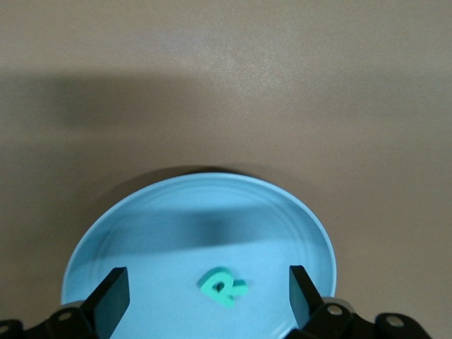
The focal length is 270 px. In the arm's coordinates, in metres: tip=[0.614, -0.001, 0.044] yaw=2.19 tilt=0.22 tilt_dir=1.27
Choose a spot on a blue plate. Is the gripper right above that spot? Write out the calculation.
Blue plate: pixel (186, 226)
Spot straight below the gripper: (204, 235)
Error right in the picture ≈ -0.014 m
Error up in the picture ≈ 0.008 m
Picture right, in the arm's axes = (cos(yaw), sin(yaw)) = (cos(2.19), sin(2.19)) = (-0.580, 0.814)
Picture up, in the arm's axes = (-sin(yaw), cos(yaw)) = (-0.814, -0.580)
Move = error right · picture right + error up · picture up = -0.014 · (-0.580, 0.814) + 0.008 · (-0.814, -0.580) = (0.002, -0.016) m
Goal = tip + move = (0.614, -0.001) + (0.002, -0.016) = (0.616, -0.017) m
Length of the move = √(0.002² + (-0.016)²) = 0.016 m
Lined up (within 0.02 m)? 0.016 < 0.02, so yes
